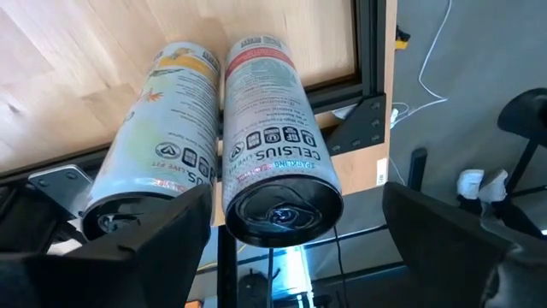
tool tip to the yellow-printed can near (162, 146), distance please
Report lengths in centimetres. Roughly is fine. Roughly 7 cm.
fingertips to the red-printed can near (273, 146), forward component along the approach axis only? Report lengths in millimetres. Roughly 16 mm.
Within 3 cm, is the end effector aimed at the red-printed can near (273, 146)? Yes.
